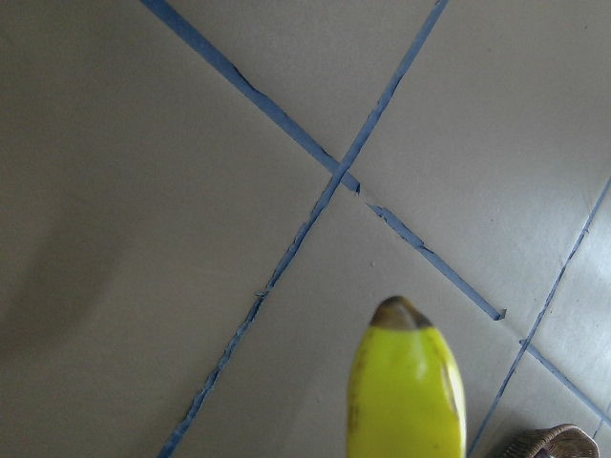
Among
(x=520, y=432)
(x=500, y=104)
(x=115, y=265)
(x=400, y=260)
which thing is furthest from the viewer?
(x=520, y=432)

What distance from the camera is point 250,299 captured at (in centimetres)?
32.2

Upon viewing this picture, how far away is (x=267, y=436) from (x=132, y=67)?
28.9cm

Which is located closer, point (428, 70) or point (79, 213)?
point (79, 213)

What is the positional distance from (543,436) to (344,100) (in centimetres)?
52.0

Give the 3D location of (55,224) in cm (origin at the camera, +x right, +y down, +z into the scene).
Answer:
(-13.6, -0.4, 24.1)

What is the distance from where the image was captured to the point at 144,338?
0.929 feet

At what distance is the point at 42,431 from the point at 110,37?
0.751ft

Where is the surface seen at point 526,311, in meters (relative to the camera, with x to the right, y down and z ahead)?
(0.275, 0.100, 0.552)

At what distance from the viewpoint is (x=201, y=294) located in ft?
0.982

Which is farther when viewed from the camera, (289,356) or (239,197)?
(289,356)

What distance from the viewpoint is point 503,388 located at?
1.846 ft

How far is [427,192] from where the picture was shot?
40.2cm

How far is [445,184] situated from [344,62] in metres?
0.159

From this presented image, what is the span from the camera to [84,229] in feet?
0.819

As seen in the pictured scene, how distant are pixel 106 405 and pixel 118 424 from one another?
0.055 ft

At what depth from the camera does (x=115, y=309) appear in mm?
269

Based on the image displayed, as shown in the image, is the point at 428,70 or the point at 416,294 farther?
the point at 416,294

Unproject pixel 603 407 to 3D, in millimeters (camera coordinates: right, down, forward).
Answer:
(534, 316, 790)

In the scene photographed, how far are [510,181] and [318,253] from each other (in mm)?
251

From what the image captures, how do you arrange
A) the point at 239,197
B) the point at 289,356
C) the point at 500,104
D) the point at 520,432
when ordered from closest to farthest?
the point at 239,197 → the point at 289,356 → the point at 500,104 → the point at 520,432

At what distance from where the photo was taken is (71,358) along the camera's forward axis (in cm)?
26.1

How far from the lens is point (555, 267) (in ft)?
1.866
